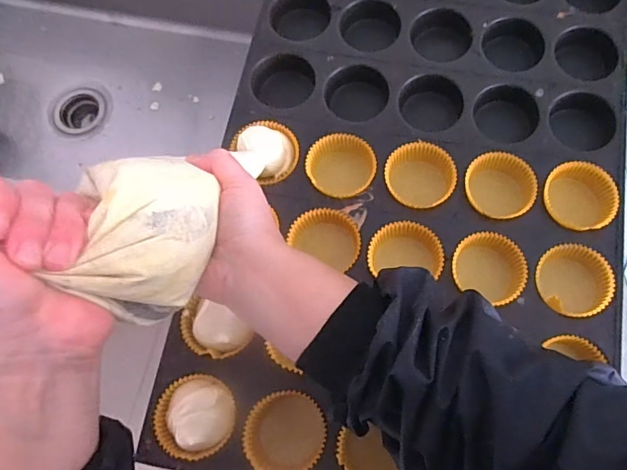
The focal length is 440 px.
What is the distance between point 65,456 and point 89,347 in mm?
50

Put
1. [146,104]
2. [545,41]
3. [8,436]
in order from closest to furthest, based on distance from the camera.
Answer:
1. [8,436]
2. [545,41]
3. [146,104]

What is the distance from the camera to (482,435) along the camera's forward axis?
0.696 ft

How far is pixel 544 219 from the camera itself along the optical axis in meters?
0.403

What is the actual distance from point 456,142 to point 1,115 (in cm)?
114.3

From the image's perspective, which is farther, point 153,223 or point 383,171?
point 383,171

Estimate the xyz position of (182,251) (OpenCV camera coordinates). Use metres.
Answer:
(-0.069, 0.010, 0.257)

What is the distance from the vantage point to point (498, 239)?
0.399 m

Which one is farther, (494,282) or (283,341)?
(494,282)

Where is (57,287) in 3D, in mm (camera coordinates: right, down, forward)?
(-119, 26, 235)

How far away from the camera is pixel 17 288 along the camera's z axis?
0.710 ft

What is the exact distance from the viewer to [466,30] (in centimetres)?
48.4

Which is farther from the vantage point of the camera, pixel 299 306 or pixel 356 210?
pixel 356 210

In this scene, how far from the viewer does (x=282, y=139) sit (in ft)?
1.536

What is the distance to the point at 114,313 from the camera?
0.250 meters

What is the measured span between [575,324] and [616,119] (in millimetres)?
221

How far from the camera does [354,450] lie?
364mm

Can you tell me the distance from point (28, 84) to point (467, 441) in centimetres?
135.8

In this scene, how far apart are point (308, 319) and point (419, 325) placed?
69 millimetres

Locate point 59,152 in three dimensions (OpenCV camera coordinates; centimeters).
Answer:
(-54.5, -17.8, 109.9)

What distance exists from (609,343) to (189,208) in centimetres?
36.0

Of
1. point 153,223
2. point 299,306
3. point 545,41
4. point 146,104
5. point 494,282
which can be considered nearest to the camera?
point 153,223

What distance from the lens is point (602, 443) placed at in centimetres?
17.9
